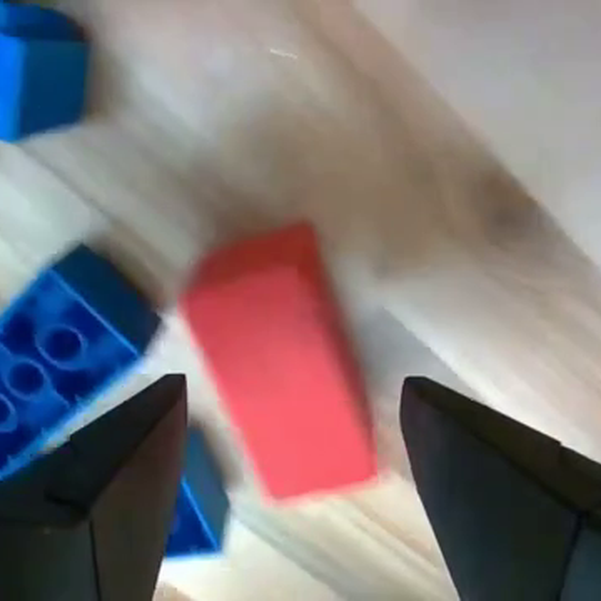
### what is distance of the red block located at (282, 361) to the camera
4.7 in

